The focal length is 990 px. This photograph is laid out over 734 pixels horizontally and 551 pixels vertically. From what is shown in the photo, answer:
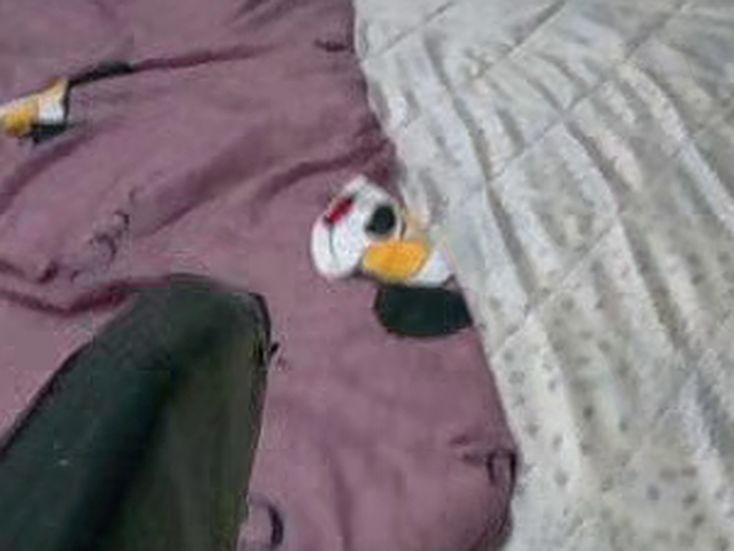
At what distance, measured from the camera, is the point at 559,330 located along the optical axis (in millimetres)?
534

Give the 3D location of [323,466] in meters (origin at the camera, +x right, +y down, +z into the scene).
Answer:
(-0.017, 0.081, 0.431)

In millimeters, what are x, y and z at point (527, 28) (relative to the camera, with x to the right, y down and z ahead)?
(135, -207, 814)

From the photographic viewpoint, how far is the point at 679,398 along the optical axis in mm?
483

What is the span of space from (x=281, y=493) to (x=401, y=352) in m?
0.120

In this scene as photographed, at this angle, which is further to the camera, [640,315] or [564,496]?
[640,315]

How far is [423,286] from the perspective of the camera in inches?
21.59

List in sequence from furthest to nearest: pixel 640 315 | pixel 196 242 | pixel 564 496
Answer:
1. pixel 196 242
2. pixel 640 315
3. pixel 564 496

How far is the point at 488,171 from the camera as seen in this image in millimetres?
660

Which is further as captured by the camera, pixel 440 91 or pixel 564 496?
pixel 440 91

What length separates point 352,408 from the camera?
475mm

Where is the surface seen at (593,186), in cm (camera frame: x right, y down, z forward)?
(14.8, -5.8, 63.1)

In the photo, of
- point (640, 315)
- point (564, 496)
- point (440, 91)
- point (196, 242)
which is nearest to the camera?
point (564, 496)

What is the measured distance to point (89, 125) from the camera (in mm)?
727

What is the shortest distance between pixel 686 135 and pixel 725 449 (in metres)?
0.277

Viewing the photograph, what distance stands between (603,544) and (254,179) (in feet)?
1.059

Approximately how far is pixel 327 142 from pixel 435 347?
19.7cm

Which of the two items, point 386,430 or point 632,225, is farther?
point 632,225

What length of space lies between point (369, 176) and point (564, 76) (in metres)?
0.207

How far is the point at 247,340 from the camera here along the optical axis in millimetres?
96

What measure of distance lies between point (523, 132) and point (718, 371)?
0.259 metres

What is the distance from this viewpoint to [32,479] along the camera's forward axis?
66 millimetres

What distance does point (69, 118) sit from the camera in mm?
740
